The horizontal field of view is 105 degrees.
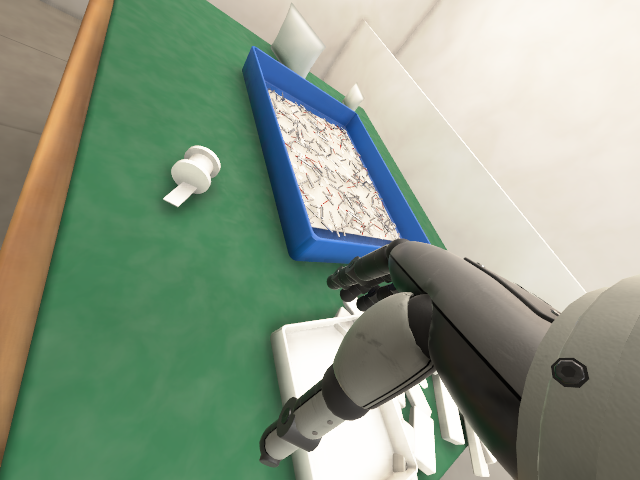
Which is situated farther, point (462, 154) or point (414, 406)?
point (462, 154)

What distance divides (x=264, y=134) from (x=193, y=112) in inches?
6.93

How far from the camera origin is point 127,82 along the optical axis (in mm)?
525

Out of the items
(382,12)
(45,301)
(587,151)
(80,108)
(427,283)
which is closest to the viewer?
(427,283)

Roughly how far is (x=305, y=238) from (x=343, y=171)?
482 millimetres

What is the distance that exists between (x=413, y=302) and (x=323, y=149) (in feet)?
2.876

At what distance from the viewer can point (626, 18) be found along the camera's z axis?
4.056ft

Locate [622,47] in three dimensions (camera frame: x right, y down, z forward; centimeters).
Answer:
(151.4, -96.3, 123.7)

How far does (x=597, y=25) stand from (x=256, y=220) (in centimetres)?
209.6

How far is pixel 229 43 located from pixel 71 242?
0.977m

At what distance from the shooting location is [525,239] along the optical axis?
1.073 m

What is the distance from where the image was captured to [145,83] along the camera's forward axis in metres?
0.556

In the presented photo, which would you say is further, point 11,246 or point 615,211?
point 615,211

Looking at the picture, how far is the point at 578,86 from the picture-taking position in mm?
1343

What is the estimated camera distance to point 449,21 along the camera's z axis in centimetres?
193.3

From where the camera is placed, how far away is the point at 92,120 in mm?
430

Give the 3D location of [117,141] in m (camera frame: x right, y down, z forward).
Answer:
(-0.358, -0.174, 0.437)

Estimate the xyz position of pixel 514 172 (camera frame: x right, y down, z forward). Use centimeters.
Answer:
(119.7, -41.5, 152.1)

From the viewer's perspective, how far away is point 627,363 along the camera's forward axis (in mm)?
28

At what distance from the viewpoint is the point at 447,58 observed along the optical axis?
1.916m

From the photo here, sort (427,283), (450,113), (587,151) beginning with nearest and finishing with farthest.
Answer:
(427,283) → (587,151) → (450,113)

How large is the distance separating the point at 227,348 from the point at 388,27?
8.885ft
